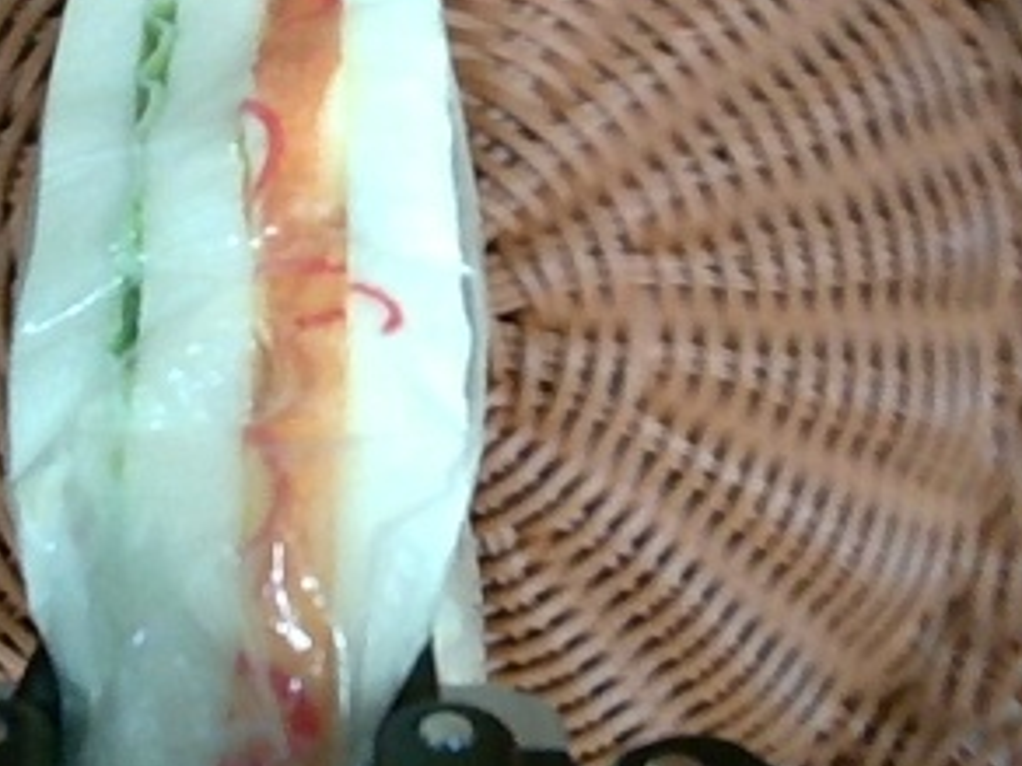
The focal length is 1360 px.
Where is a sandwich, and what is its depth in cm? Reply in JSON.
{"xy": [243, 487], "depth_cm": 13.3}
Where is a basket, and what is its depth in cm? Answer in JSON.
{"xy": [908, 138], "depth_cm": 22.1}
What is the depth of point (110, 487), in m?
0.137
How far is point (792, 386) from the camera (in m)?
0.222
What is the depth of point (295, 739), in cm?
12.1
